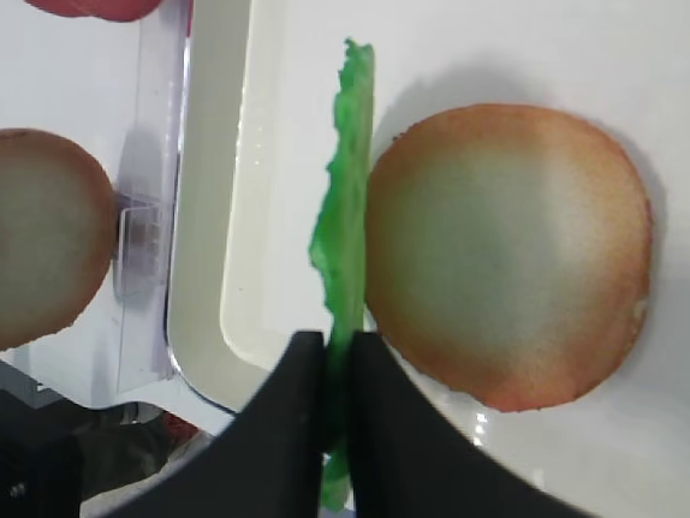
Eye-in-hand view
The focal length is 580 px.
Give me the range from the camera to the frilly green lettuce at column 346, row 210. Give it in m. The camera is separated from the frilly green lettuce at column 346, row 210 by 0.113 m.
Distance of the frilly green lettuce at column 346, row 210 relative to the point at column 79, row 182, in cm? The 3D distance between the point at column 79, row 182 and the frilly green lettuce at column 346, row 210 comes to 18.9 cm.
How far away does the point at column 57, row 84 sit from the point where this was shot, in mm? The depth of the point at column 57, row 84 is 301 mm.
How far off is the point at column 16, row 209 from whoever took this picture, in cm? The point at column 16, row 209 lies at roughly 23.6 cm from the camera.
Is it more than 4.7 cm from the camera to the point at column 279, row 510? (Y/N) Y
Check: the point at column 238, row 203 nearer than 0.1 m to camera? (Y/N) N
